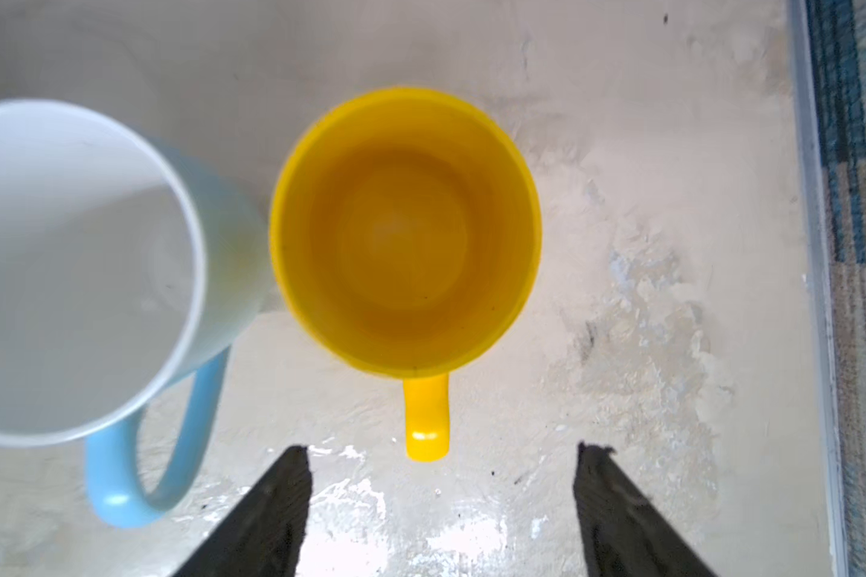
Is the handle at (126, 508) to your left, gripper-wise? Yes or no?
yes
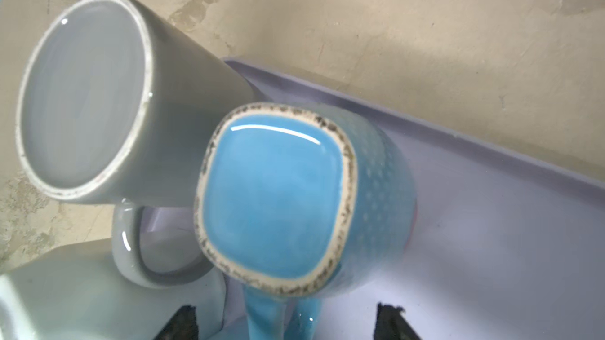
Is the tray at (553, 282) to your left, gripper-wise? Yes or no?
no
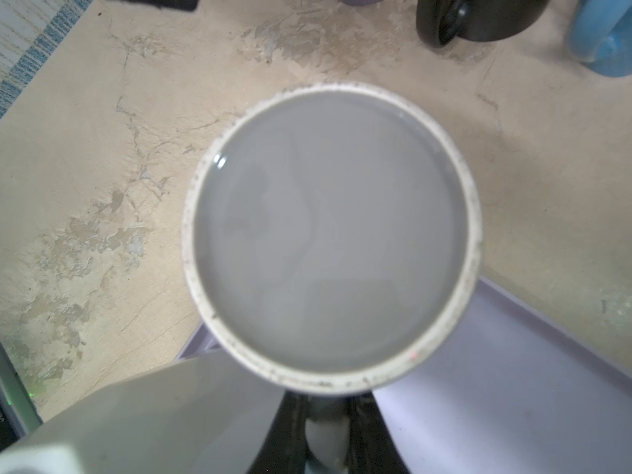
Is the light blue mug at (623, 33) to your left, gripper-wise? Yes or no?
no
